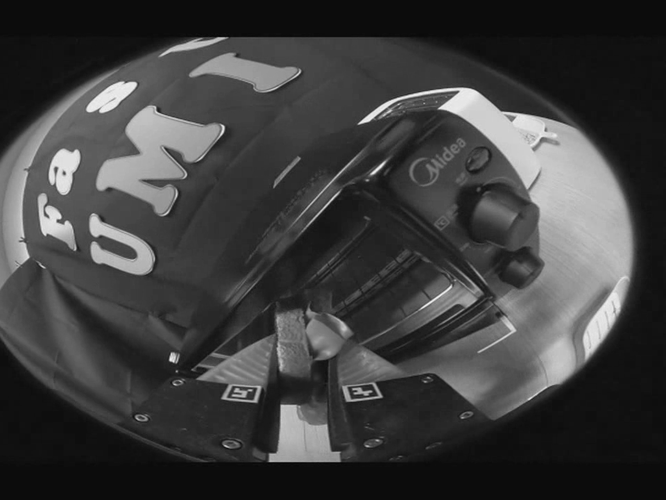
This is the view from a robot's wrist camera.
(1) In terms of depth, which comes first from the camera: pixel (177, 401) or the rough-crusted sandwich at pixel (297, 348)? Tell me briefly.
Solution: It's pixel (177, 401).
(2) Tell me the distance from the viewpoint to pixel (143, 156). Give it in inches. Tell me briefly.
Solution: 14.9 inches, roughly.
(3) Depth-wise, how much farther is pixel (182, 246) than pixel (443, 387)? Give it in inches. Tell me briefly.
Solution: It's 19.4 inches deeper.
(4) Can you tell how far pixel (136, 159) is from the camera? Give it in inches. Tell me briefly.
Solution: Roughly 14.7 inches from the viewpoint.
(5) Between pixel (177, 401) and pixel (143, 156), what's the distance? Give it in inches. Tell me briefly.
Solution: About 24.9 inches apart.
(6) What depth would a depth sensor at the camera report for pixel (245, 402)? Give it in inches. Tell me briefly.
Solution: It's about 2.4 inches away.
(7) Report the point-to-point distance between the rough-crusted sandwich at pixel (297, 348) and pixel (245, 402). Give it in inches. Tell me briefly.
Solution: Close to 2.0 inches.
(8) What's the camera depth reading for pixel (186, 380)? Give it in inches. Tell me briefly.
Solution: It's roughly 2.6 inches from the lens.
